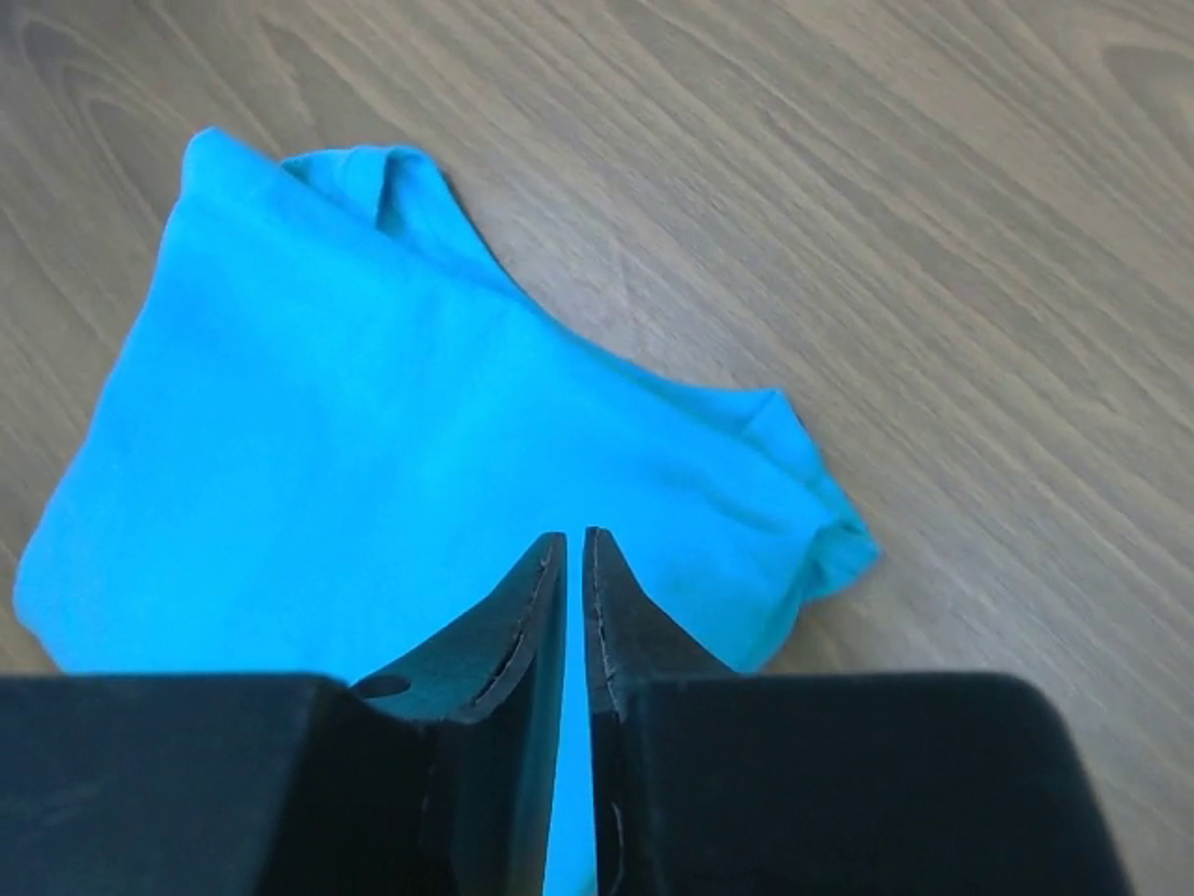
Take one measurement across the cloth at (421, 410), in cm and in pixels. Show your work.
Actual size ≈ 23.7 cm
Opposite edges: (100, 399), (797, 423)
Size in the image = sqrt((797 - 100)^2 + (423 - 399)^2) = 697 px
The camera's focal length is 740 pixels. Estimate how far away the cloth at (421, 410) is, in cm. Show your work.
Distance = focal length * actual size / size in the image = 740 * 23.7 / 697 = 25.2 cm
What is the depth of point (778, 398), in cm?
22.1
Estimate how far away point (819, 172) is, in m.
0.227
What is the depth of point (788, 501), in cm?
21.2
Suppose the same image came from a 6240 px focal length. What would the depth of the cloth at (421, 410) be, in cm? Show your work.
Distance = focal length * actual size / size in the image = 6240 * 23.7 / 697 = 212.2 cm
